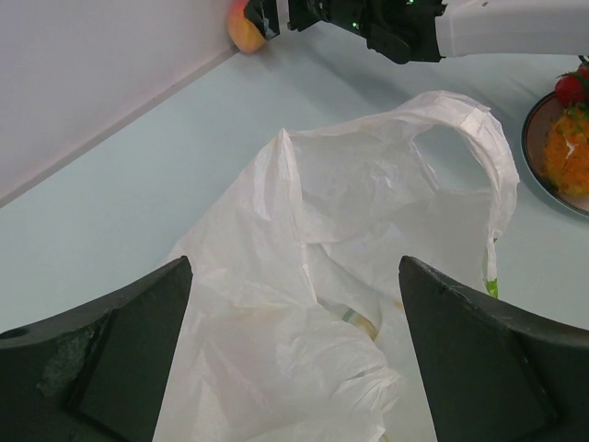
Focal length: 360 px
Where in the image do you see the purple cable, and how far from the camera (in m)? I can't find the purple cable in this picture.
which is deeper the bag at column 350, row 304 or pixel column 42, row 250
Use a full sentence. Comparing pixel column 42, row 250 and the bag at column 350, row 304, the more distant object is pixel column 42, row 250.
